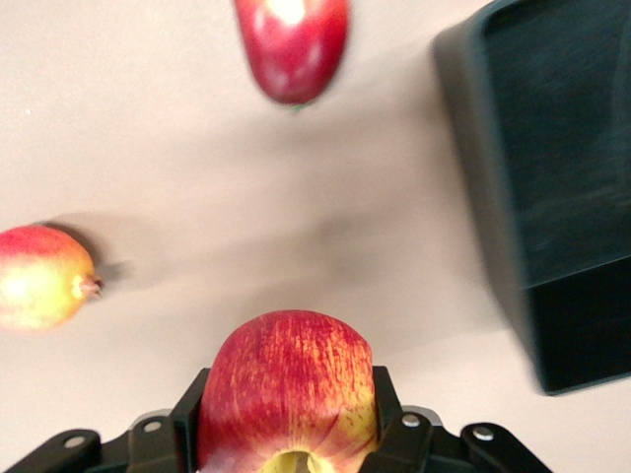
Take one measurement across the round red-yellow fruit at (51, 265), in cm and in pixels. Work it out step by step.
Physical span ~ 7.3 cm
Edge pixels: (51, 228), (51, 327)
Apparent span = 327 - 228 = 99 px
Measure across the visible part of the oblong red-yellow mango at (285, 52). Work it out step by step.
Physical span ~ 5.5 cm
Edge pixels: (245, 52), (343, 52)
Apparent span = 343 - 245 = 98 px
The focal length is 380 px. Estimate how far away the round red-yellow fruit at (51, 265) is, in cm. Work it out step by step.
Distance from the camera = focal length * physical span / apparent span = 380 * 7.3 / 99 = 28.0 cm
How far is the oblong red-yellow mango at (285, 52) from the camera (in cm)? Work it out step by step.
Distance from the camera = focal length * physical span / apparent span = 380 * 5.5 / 98 = 21.3 cm
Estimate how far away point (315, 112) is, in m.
0.267
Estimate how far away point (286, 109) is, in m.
0.265
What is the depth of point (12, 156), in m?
0.278
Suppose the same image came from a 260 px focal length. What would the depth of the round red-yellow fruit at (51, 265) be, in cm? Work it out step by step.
Distance from the camera = focal length * physical span / apparent span = 260 * 7.3 / 99 = 19.2 cm
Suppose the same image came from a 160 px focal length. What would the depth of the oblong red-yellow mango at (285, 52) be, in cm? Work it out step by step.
Distance from the camera = focal length * physical span / apparent span = 160 * 5.5 / 98 = 9.0 cm
